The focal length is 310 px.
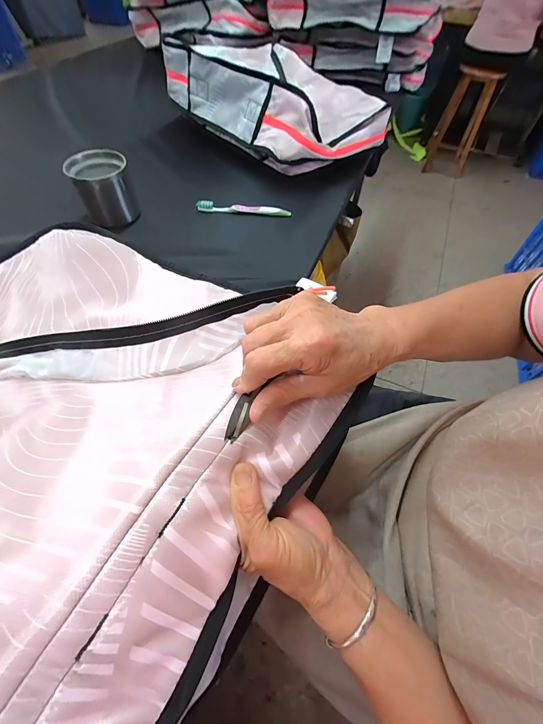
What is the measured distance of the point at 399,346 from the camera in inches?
9.77

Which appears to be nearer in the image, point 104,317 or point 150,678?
point 150,678

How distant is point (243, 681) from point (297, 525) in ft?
2.859

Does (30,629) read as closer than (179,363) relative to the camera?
Yes

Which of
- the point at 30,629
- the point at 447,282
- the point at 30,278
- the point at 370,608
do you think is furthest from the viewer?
the point at 447,282

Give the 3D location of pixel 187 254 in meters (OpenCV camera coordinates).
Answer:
(-0.145, -0.186, 0.527)

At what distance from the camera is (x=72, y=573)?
0.582 ft

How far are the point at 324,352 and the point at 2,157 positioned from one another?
1.063 meters

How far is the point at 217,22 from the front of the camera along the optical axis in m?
1.011

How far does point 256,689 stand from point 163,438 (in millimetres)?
949

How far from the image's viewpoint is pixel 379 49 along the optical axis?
0.976m

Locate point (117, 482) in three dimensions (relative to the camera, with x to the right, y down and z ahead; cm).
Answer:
(-10.4, 8.1, 20.6)

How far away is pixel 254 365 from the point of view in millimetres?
203

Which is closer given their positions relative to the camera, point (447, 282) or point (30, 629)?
point (30, 629)

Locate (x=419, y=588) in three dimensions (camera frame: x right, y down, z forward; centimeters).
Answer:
(14.4, 22.0, 29.7)

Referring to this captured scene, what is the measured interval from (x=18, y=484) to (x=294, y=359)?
0.234 meters

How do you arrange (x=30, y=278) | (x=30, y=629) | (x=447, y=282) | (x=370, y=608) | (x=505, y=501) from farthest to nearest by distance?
(x=447, y=282)
(x=30, y=278)
(x=370, y=608)
(x=505, y=501)
(x=30, y=629)

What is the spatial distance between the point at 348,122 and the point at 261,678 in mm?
1400

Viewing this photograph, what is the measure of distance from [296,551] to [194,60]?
95.0cm

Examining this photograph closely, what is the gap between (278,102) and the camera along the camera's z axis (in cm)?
61.4

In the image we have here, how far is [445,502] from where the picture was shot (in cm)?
23.7

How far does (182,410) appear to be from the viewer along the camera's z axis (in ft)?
0.771

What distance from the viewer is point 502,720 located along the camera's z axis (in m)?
0.171
